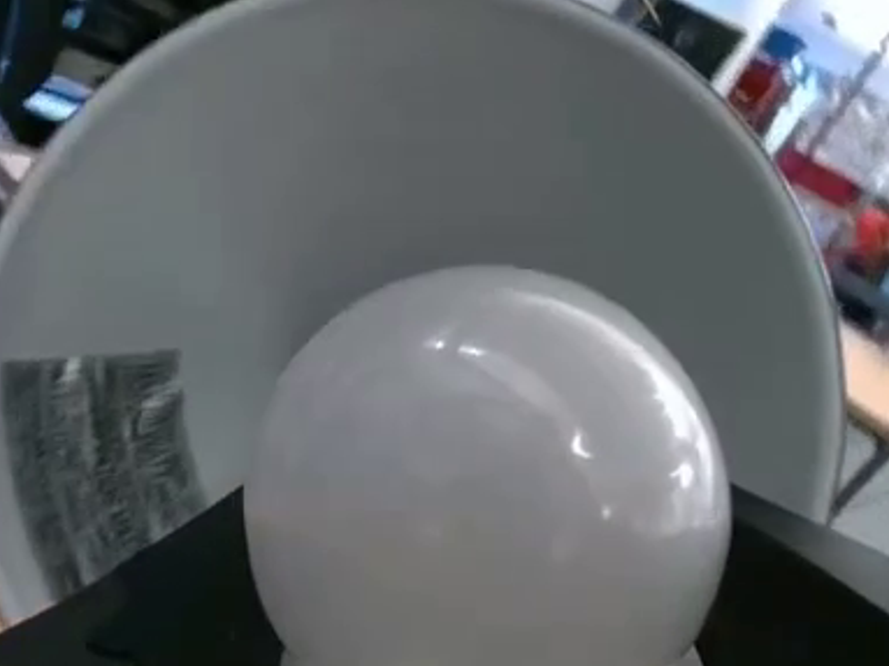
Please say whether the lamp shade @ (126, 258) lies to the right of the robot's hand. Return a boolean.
false
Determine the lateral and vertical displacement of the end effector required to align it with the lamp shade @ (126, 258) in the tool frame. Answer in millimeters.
57 to the left and 30 up
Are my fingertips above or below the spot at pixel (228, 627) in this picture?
above
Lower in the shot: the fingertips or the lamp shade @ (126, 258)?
the fingertips
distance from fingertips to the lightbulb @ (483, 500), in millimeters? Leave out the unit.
36
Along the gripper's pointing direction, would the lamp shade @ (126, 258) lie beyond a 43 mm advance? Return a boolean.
false
